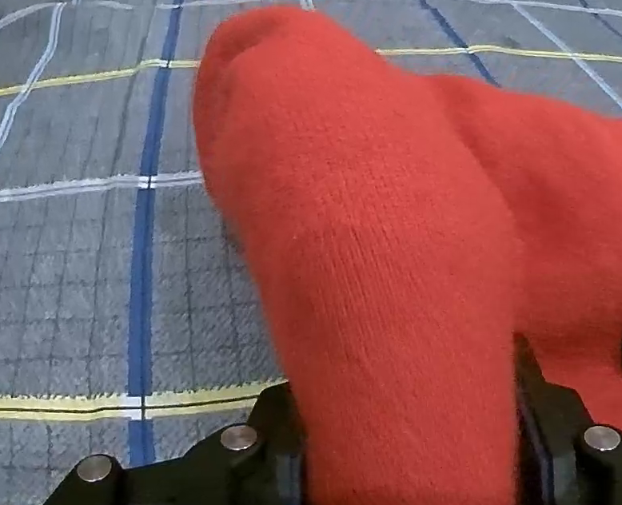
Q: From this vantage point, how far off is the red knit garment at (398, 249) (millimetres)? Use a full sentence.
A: The red knit garment at (398, 249) lies at roughly 74 millimetres from the camera.
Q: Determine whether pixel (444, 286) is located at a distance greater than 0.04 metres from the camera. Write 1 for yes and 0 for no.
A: 1
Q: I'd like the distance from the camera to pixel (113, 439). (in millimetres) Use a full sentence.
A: Pixel (113, 439) appears at a camera distance of 143 millimetres.
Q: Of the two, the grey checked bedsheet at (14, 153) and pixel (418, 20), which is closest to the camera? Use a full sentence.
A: Depth-wise, of the grey checked bedsheet at (14, 153) and pixel (418, 20), the nearer is the grey checked bedsheet at (14, 153).
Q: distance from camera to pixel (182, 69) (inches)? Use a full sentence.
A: Pixel (182, 69) appears at a camera distance of 11.2 inches.
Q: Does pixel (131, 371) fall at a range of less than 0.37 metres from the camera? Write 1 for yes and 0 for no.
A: 1
